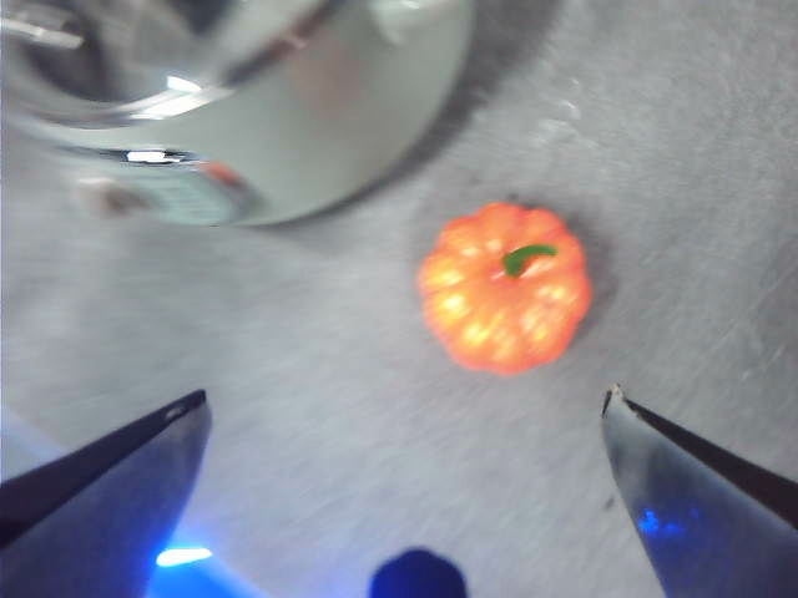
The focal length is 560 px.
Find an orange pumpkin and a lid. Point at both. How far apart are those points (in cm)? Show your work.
Orange pumpkin: pixel (503, 280), depth ≈ 26.3 cm
Lid: pixel (92, 62), depth ≈ 31.8 cm
Offset in the image plane ≈ 25.5 cm
Depth offset = 31.8 − 26.3 = 5.5 cm
Distance = √(offset in the image plane² + depth offset²) = √(25.5² + 5.5²) = 26.1 cm
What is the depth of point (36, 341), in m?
0.37
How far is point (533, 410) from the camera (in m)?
0.29
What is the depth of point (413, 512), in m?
0.29
